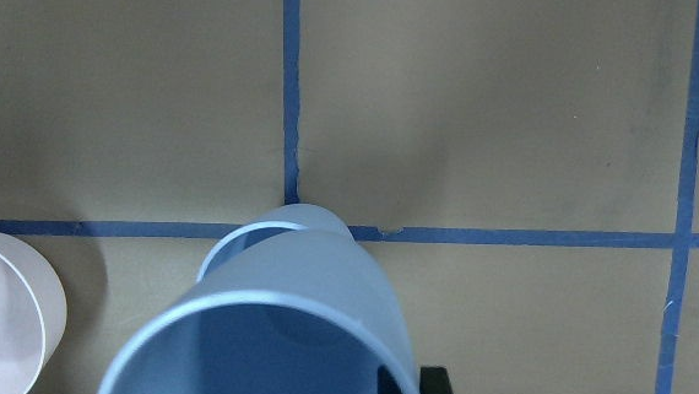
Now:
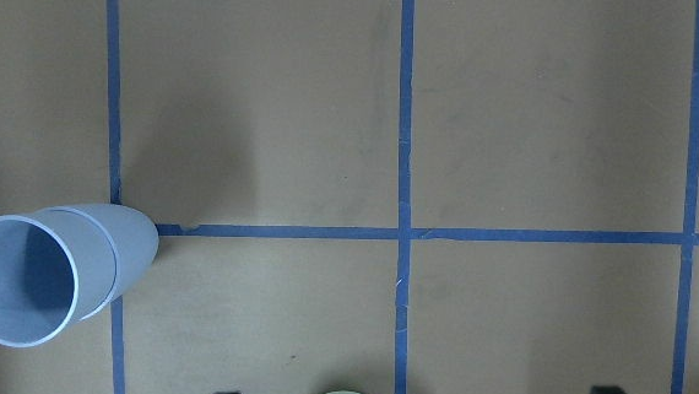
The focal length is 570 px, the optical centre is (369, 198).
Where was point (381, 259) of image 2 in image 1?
[647, 273]
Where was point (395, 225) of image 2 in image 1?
[670, 229]
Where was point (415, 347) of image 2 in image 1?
[681, 387]
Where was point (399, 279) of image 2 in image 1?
[669, 300]
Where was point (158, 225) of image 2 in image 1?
[351, 227]
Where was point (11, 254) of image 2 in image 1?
hidden
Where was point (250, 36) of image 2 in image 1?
out of view
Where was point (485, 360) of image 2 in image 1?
out of view
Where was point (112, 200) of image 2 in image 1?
[286, 195]
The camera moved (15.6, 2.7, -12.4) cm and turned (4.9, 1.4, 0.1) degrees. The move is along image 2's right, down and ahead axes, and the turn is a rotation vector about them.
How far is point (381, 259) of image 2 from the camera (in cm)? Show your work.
In image 1: (647, 273)
Lens distortion: small
Without the rotation = (647, 273) rotated by (-4.9, -1.4, -0.1) degrees = (634, 322)
Shift in x = 634 - 381 = 253 px
Pixels from centre = 634 - 369 = 265 px
Depth = (focal length * move right - pixels from centre * move ahead) / shift = (570 * 15.6 - 265 * (-12.4)) / 253 = (8892 - (-3286)) / 253 = 12178 / 253 = 48.1 cm
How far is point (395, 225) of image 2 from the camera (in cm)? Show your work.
In image 1: (670, 229)
Lens distortion: small
Without the rotation = (670, 229) rotated by (-4.9, -1.4, -0.1) degrees = (655, 277)
Shift in x = 655 - 395 = 260 px
Pixels from centre = 655 - 369 = 286 px
Depth = (focal length * move right - pixels from centre * move ahead) / shift = (570 * 15.6 - 286 * (-12.4)) / 260 = (8892 - (-3546.4)) / 260 = 12438.4 / 260 = 47.8 cm
